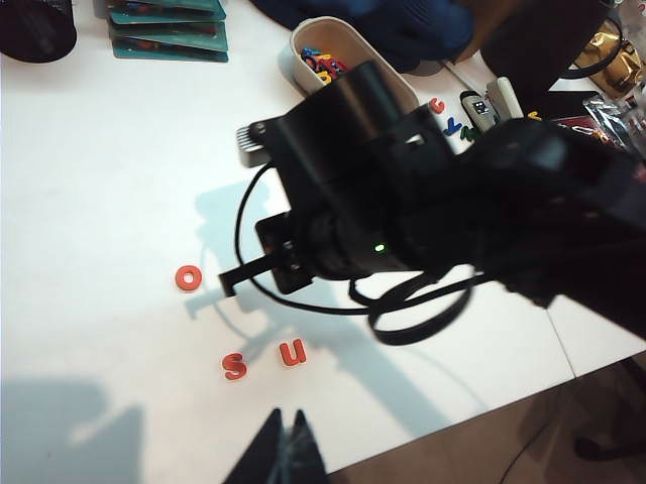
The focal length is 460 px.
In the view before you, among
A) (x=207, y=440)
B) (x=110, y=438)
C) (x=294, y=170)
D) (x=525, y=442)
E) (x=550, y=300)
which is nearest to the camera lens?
(x=550, y=300)

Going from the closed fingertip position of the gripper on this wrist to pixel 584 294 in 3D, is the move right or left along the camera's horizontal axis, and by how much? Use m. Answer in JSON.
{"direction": "right", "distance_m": 0.107}

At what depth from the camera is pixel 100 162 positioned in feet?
1.50

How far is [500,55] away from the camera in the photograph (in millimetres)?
750

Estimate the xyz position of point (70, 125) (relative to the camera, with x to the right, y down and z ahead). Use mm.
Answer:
(-262, -118, 462)

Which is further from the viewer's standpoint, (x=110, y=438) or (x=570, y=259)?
(x=110, y=438)

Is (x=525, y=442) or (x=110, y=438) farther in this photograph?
(x=525, y=442)

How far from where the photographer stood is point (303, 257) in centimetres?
32.3

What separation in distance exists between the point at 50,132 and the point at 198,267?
0.641ft

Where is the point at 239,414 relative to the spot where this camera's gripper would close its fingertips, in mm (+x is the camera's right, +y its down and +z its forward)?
(-73, 117, 318)

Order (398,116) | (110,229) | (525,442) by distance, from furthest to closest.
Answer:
1. (525,442)
2. (110,229)
3. (398,116)

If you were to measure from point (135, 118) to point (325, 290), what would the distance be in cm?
27.5

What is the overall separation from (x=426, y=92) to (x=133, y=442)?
0.59m

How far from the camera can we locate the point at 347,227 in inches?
9.93

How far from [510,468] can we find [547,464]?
13.3 centimetres

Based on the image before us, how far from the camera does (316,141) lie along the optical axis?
0.23 meters

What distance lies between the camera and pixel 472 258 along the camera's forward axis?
0.20m

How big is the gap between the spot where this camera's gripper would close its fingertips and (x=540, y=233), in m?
0.13

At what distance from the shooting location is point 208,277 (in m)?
0.45

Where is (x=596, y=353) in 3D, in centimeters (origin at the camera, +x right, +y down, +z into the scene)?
(34.8, 14.5, 60.6)

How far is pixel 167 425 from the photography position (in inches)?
15.32

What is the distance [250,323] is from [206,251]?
85 mm

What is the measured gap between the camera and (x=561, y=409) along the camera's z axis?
4.551ft

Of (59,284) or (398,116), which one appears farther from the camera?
(59,284)

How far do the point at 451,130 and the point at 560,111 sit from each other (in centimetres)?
25.7

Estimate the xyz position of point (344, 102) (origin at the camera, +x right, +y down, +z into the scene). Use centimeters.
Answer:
(0.6, -6.7, 21.7)

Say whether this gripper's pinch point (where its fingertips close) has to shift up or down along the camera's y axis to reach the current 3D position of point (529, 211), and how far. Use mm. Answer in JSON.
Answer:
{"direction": "up", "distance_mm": 50}
